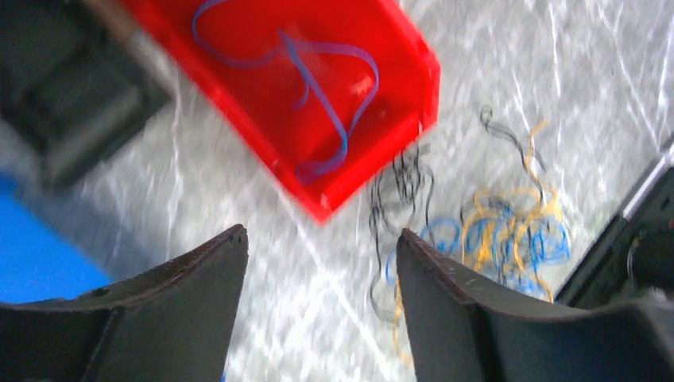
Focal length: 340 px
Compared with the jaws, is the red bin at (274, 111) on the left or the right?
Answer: Left.
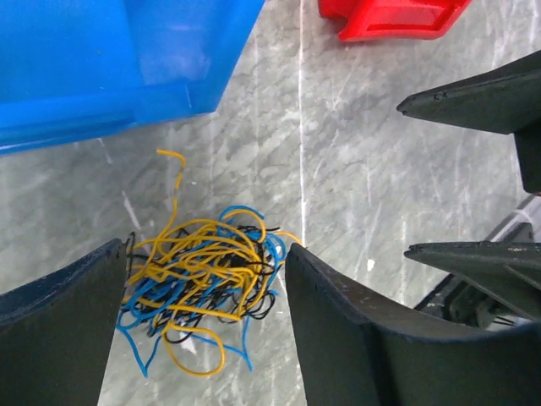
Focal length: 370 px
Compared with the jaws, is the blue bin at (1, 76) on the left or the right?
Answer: Left.
